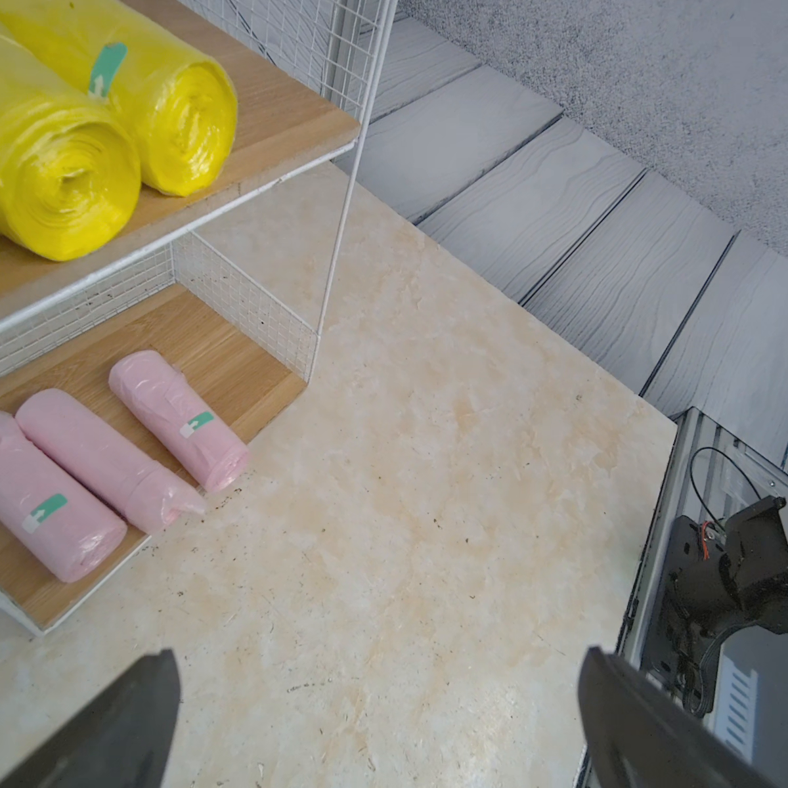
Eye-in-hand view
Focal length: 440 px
Measured from the fingertips, the small teal label seen at column 112, row 53 is 21.8 centimeters away.
